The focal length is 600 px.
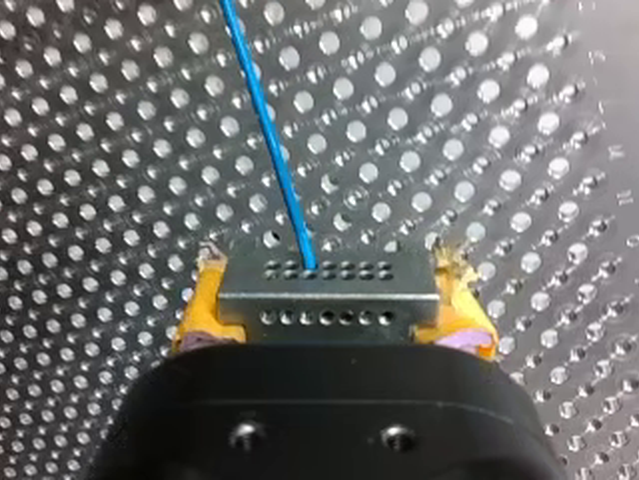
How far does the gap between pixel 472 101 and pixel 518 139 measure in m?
0.026

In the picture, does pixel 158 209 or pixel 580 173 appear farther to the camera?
pixel 158 209

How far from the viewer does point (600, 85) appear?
24.3cm

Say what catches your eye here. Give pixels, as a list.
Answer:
- flat metal connector (324,295)
- blue cable (268,141)

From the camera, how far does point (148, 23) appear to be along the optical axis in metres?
0.288

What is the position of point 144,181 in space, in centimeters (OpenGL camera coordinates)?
(-9.3, 3.1, -32.0)

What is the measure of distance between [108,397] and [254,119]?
211mm

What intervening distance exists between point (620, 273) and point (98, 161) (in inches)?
10.45

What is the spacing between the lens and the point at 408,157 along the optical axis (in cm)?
27.5

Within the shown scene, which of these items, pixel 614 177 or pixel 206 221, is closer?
pixel 614 177

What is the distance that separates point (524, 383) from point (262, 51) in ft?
0.672

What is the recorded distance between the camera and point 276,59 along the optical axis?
27.7 centimetres

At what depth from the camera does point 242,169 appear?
0.303 m

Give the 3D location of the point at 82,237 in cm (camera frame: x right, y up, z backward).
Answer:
(-13.5, 0.2, -34.5)

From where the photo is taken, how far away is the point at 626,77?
0.787 feet

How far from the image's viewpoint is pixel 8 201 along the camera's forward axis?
0.350 m

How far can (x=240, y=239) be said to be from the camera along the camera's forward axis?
1.038ft

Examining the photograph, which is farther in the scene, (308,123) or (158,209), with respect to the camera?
(158,209)
